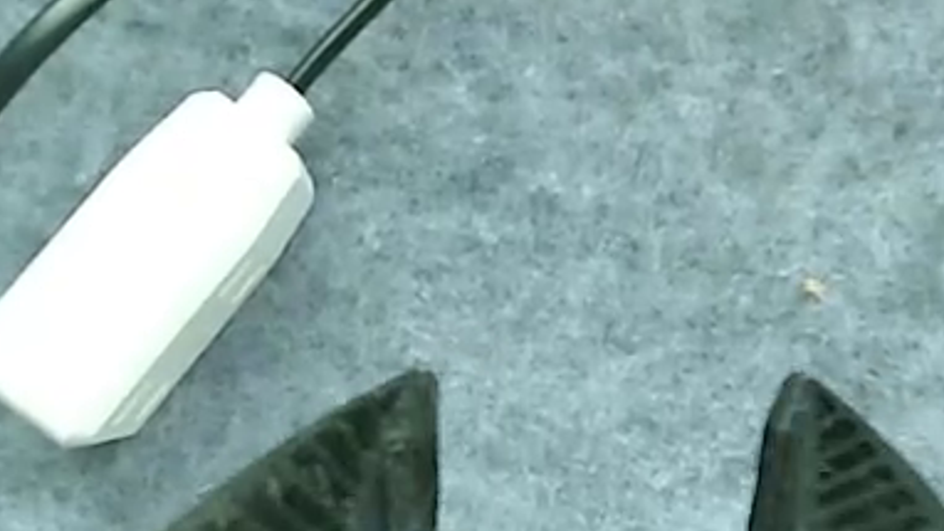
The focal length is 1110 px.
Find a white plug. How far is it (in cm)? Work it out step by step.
Position in the image: (179, 233)
Endpoints: (24, 416), (299, 95)
Apparent size = √((299 − 24)² + (416 − 95)²) = 423 px
Physical size ≈ 5.6 cm
Distance from the camera = focal length × physical size ÷ apparent size = 1110 × 5.6 ÷ 423 = 14.7 cm
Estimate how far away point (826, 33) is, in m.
0.182
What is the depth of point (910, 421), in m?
0.175
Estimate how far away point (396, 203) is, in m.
0.176
